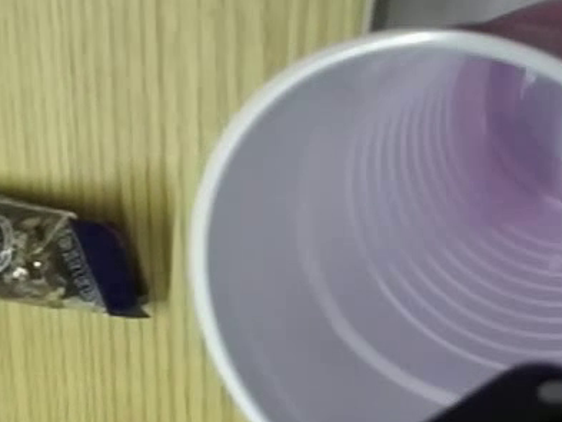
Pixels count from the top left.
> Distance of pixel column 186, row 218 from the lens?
Maybe 352 mm.
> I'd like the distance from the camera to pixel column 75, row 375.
I'd say 393 mm.
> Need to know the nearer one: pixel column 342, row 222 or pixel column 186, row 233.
Going with pixel column 342, row 222.
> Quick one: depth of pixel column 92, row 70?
I'd estimate 340 mm.
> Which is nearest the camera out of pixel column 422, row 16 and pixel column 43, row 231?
The nearer one is pixel column 422, row 16.
